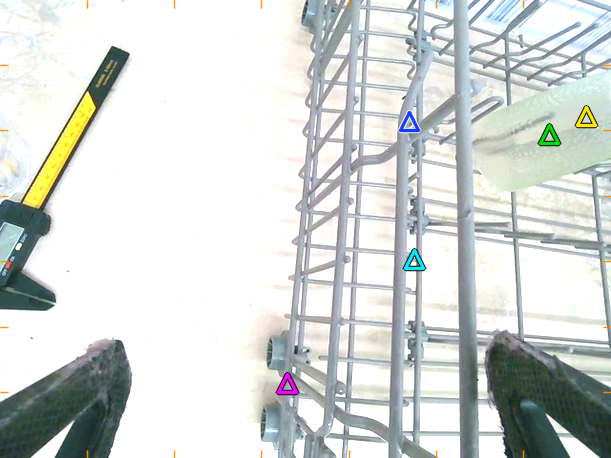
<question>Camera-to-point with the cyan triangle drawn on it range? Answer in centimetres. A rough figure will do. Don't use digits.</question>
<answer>thirty-five centimetres</answer>
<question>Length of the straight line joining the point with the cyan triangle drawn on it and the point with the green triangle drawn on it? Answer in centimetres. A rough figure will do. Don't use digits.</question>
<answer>fifteen centimetres</answer>
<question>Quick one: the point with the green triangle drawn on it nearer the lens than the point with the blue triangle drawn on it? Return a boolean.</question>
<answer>false</answer>
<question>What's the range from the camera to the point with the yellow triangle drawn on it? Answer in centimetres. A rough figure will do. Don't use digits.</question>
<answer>twenty-seven centimetres</answer>
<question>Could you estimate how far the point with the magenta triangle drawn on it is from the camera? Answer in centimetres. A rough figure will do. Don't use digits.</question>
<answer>twenty-six centimetres</answer>
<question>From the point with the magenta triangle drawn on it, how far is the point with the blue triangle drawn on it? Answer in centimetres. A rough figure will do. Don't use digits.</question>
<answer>nineteen centimetres</answer>
